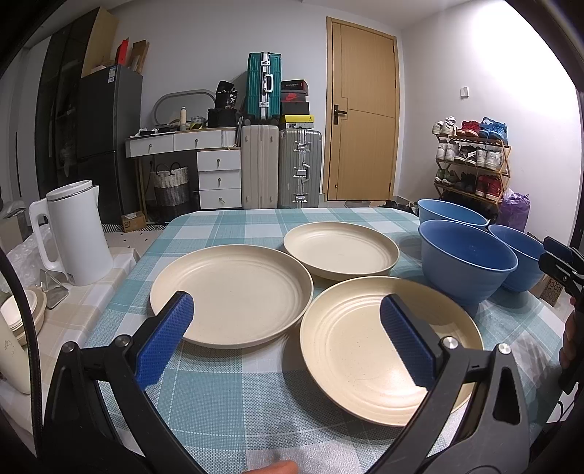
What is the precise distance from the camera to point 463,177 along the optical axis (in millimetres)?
1648

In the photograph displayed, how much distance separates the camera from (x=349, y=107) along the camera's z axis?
252.5 cm

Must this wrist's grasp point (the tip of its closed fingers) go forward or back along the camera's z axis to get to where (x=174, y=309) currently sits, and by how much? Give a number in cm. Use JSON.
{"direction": "back", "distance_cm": 4.4}

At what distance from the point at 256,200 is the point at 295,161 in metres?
0.550

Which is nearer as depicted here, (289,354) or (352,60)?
(289,354)

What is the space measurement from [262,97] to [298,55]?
0.925 m

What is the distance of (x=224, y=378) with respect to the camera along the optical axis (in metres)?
0.184

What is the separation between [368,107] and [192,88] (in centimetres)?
225.5

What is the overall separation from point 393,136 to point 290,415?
3.389 metres

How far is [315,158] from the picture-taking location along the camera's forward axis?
2.111 m

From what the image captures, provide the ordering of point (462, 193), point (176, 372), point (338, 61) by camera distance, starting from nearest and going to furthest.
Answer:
point (176, 372)
point (462, 193)
point (338, 61)

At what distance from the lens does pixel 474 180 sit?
1.495 metres

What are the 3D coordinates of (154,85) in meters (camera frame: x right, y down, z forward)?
(-1.537, -1.662, 1.910)

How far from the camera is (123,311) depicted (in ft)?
0.814

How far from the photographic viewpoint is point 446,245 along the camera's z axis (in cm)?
36.0

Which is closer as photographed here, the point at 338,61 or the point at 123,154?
the point at 123,154

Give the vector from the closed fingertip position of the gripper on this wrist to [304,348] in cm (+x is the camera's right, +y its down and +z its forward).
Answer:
(1.9, 8.7, 6.8)

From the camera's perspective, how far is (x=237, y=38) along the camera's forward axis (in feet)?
6.209

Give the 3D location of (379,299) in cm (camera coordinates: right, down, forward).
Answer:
(13.4, 10.5, 28.9)

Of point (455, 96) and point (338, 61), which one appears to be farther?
point (338, 61)

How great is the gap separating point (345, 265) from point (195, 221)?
0.425 m

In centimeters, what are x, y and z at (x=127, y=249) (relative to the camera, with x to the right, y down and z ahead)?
(-53.2, 7.9, 61.5)

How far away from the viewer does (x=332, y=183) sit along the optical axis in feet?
9.418

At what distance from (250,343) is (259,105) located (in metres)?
2.187

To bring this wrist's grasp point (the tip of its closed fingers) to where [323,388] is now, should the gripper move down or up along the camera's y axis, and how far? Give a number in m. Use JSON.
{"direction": "down", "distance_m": 0.105}

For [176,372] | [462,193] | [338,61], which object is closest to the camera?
[176,372]

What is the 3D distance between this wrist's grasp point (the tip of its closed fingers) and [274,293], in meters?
0.207
